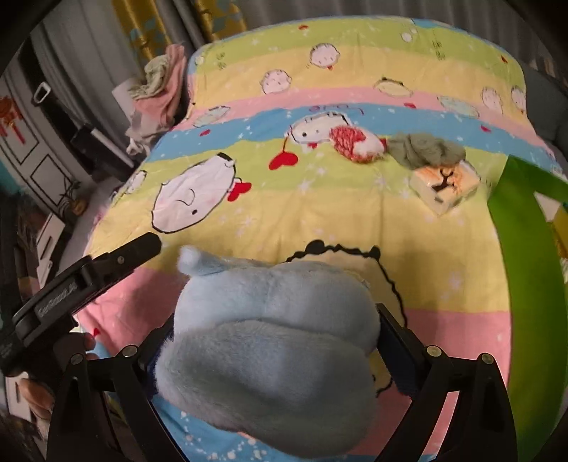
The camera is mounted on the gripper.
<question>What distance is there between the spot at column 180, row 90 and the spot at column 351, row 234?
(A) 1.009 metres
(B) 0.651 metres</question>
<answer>B</answer>
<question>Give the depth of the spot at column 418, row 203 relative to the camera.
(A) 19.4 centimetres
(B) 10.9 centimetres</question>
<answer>A</answer>
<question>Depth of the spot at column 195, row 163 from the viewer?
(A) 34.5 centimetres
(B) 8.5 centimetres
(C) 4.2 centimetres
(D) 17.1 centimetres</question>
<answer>A</answer>
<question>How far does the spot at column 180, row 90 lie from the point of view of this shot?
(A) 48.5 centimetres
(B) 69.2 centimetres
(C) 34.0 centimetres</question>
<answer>A</answer>
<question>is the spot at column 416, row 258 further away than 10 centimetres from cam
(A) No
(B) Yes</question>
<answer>B</answer>
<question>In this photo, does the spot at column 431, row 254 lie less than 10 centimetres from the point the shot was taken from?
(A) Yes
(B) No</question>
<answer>B</answer>
